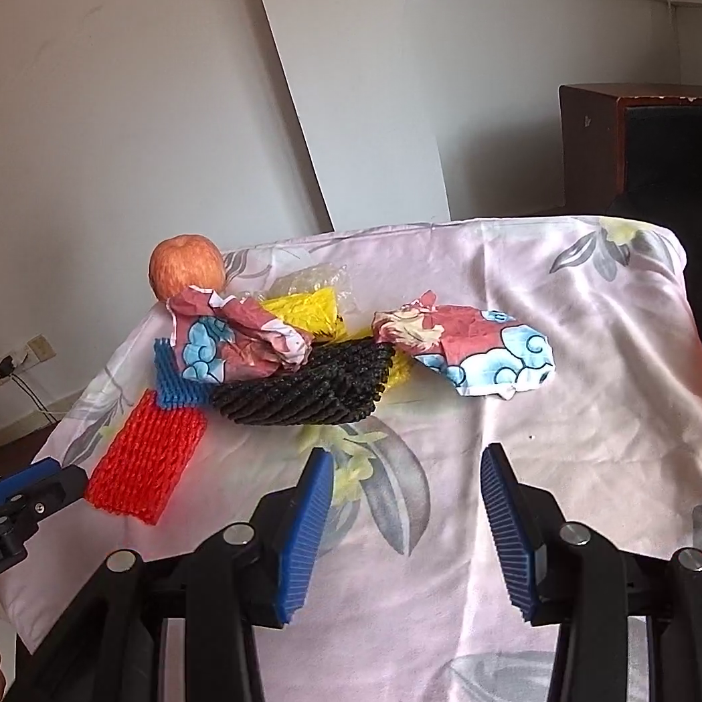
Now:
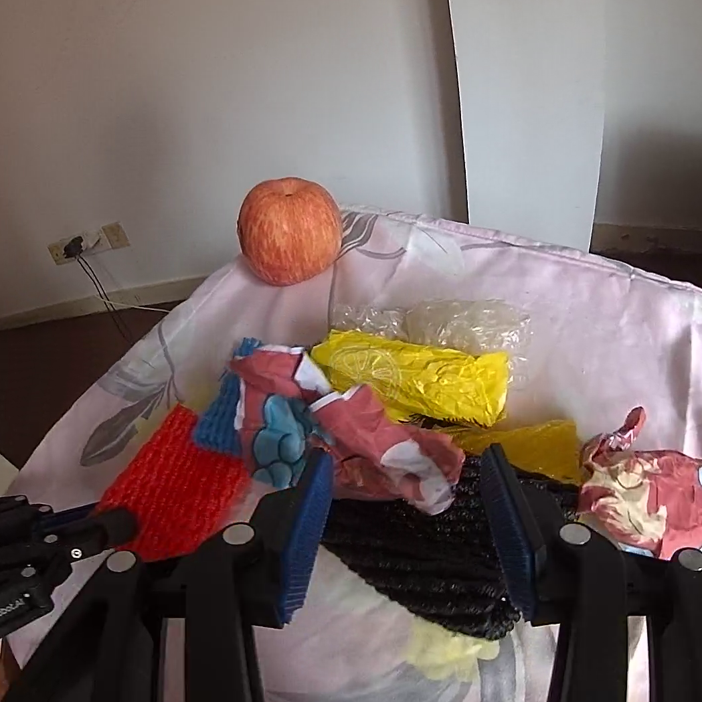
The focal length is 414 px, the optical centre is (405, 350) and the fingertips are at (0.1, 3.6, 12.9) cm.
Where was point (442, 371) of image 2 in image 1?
[293, 305]
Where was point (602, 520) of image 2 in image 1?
[393, 341]
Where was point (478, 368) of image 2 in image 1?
[315, 298]
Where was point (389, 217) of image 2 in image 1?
[257, 248]
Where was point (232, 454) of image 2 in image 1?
[193, 406]
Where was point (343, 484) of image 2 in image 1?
[241, 366]
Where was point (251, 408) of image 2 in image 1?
[180, 334]
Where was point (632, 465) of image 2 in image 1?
[409, 309]
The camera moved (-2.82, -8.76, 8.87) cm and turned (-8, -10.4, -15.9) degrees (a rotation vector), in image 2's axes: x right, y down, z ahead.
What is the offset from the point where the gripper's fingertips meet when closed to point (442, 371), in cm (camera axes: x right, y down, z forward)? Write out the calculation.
In image 1: (293, 305)
Lens distortion: small
With the camera's turn undone = (293, 305) rotated by (8, 10.4, 15.9) degrees = (392, 229)
Disparity in y = 229 - 371 = -142 px
Pixels from centre = 229 - 350 = -121 px
Depth = (focal length * move down - pixels from centre * move ahead) / disparity = (414 * (-8.76) - (-121) * 8.87) / (-142) = (-3626.64 - (-1073.27)) / (-142) = -2553.37 / (-142) = 18.0 cm
Right of the camera = (x - centre x) * depth / focal length = (442 - 405) * 18.0 / 414 = 1.6 cm
Down from the camera = (y - centre y) * depth / focal length = (371 - 350) * 18.0 / 414 = 0.9 cm
Offset = (right, down, depth) - fingertips = (1.6, 0.9, 18.0) - (0.1, 3.6, 12.9) = (1.5, -2.7, 5.1) cm
Is that point where the fingertips would close? no
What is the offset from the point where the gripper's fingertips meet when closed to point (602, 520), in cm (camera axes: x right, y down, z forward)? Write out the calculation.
In image 1: (393, 341)
Lens distortion: too large to triangulate
Depth by eye ~ 11.7 cm
Right of the camera ~ 6.5 cm
Down from the camera ~ 5.6 cm
Offset = (right, down, depth) - fingertips = (6.5, 5.6, 11.7) - (0.1, 3.6, 12.9) = (6.4, 2.0, -1.2) cm
Is that point where the fingertips would close? no
